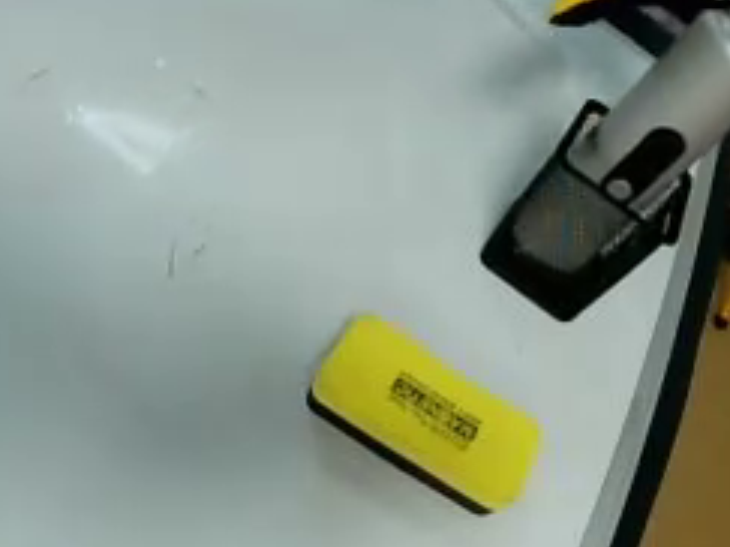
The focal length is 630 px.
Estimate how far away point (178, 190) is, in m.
0.320
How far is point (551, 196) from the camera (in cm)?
33.2
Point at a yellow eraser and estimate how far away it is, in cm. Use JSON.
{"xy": [386, 389], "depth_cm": 29.5}
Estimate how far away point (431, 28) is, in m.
0.495
